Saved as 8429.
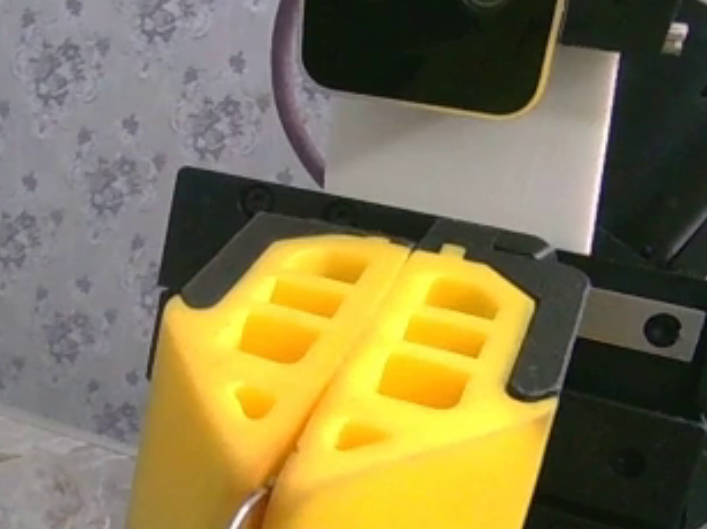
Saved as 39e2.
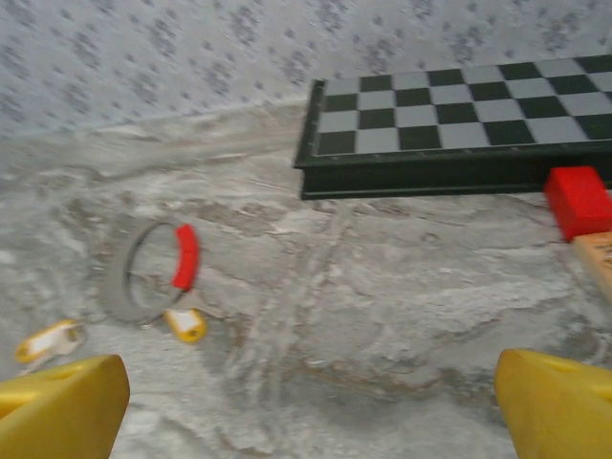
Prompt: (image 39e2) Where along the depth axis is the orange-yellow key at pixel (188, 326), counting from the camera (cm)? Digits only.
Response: 29.5

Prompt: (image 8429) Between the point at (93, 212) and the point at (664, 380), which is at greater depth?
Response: point at (93, 212)

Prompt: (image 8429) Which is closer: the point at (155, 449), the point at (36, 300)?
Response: point at (155, 449)

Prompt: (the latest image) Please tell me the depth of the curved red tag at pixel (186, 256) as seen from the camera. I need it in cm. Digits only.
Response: 34.1

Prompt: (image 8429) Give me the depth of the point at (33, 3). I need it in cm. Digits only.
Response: 60.2

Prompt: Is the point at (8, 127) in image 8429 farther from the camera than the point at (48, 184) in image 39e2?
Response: yes

